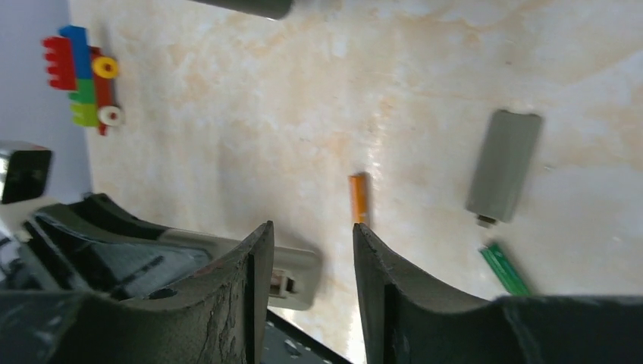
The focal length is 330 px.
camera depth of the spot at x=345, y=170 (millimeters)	240
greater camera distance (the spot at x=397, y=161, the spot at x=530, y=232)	spot at x=397, y=161
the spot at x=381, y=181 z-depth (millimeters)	224
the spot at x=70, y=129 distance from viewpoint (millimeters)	604
